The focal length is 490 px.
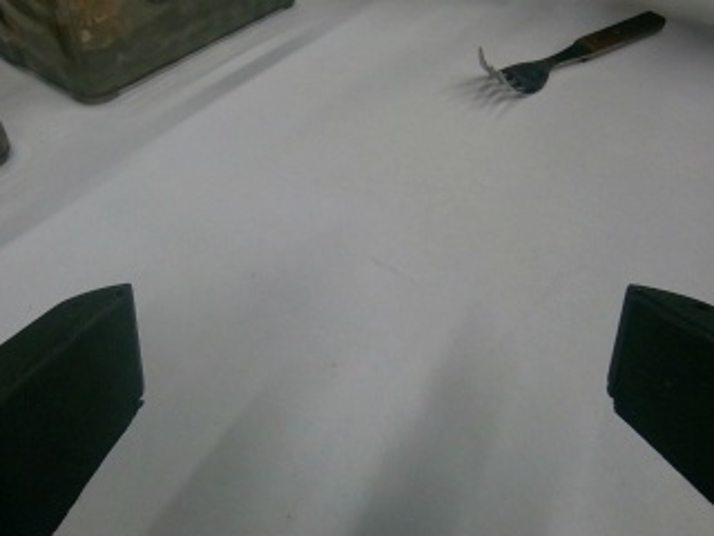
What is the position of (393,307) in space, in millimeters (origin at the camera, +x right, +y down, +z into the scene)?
(12, 13, 159)

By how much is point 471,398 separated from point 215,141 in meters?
0.136

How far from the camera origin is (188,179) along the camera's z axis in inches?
6.95

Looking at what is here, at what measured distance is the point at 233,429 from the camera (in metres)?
0.124

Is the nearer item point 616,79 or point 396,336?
point 396,336

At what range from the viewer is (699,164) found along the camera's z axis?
0.811 ft

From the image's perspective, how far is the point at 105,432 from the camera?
6.9 centimetres

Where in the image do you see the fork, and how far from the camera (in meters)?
(532, 77), 0.268 meters

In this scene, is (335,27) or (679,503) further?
(335,27)

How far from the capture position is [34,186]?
0.161m

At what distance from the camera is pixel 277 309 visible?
0.491 ft

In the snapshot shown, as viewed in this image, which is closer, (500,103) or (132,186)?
(132,186)

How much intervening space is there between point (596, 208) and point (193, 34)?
0.195 meters

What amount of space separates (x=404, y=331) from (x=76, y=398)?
10.5 centimetres

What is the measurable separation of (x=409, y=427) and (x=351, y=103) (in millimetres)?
152

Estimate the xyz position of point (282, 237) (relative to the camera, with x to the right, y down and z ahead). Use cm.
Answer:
(-2.6, -1.0, 16.7)

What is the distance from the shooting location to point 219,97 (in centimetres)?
21.1

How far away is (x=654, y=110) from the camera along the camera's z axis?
0.274 m
